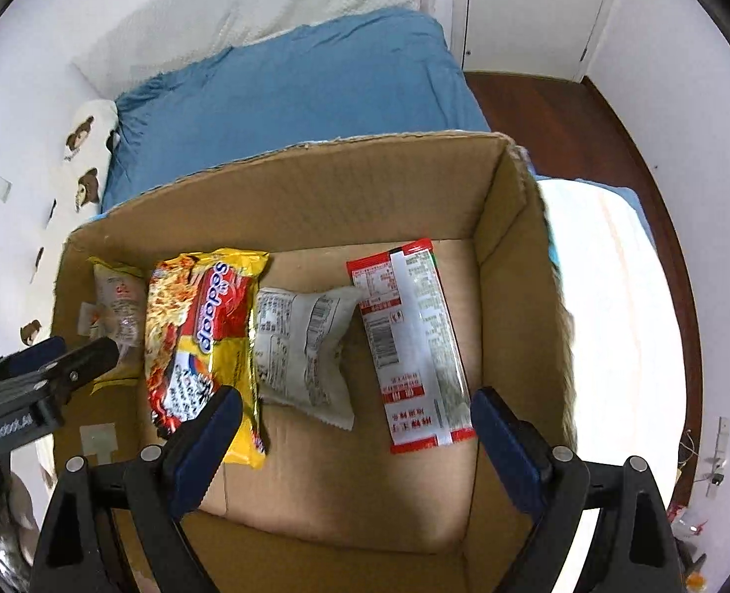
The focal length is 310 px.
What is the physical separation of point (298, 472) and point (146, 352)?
168 millimetres

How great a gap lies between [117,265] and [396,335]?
261 mm

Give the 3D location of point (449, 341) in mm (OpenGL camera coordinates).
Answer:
(56, -30, -195)

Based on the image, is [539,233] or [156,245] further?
[156,245]

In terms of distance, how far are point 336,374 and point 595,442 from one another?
20.0 cm

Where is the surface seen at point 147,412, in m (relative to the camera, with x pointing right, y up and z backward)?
(-0.222, -0.116, -0.235)

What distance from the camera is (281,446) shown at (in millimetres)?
212

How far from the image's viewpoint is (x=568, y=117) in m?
1.02

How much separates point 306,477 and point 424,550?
0.372 ft

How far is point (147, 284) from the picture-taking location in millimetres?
245

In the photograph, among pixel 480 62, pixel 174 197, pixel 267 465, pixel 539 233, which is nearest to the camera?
pixel 539 233

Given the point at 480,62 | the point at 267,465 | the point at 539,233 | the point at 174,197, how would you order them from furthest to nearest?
the point at 480,62 > the point at 267,465 > the point at 174,197 > the point at 539,233

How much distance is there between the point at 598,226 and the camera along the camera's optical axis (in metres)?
0.20

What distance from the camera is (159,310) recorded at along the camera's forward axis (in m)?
0.22

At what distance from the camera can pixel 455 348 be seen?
0.19m

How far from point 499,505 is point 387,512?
9.1cm

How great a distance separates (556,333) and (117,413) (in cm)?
35.8

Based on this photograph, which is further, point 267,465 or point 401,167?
point 267,465

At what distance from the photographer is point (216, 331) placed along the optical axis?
202mm

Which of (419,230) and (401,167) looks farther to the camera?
(419,230)

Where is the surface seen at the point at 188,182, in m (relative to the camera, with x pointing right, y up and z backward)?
(-0.098, 0.064, -0.141)

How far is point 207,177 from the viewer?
5.50 inches

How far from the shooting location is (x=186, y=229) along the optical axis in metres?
0.19
